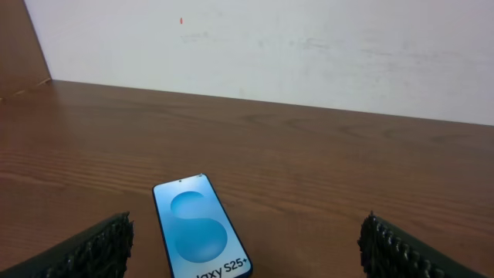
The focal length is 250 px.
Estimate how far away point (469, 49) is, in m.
0.522
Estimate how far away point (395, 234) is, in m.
0.075
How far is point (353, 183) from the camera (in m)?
0.375
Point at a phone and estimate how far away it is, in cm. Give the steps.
Location: (206, 254)
Edges: (163, 240), (231, 223)
Size in pixels = √((231 − 163)² + (240 − 223)²) = 70 px
True size ≈ 7.4 cm
Distance from the camera = focal length × true size ÷ size in pixels = 250 × 7.4 ÷ 70 = 26.4 cm
